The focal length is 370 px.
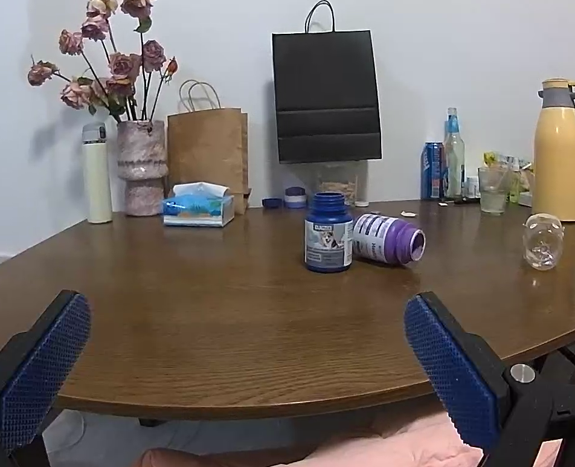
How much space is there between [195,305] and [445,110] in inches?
36.68

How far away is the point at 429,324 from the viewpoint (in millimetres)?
99

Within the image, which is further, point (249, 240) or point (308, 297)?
point (249, 240)

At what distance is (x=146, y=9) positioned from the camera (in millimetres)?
597

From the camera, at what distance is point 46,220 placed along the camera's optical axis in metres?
0.928

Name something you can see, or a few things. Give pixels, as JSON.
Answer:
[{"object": "clear cup", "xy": [542, 248]}]

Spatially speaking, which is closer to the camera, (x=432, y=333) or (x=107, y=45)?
(x=432, y=333)

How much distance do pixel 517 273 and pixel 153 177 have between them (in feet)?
2.534

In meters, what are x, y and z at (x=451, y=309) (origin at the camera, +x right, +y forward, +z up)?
(0.167, 0.348, -0.080)

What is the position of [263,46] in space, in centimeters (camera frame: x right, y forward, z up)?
(-5.5, 88.9, 48.9)

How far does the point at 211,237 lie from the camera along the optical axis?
657 mm

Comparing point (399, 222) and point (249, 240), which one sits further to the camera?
point (249, 240)

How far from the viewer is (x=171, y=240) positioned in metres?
0.638

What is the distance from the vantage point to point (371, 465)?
9.08 inches

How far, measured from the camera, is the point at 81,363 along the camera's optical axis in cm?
25.3

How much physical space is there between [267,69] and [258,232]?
0.472 meters

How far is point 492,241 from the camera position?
1.856 feet

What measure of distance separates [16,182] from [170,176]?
1.673 ft
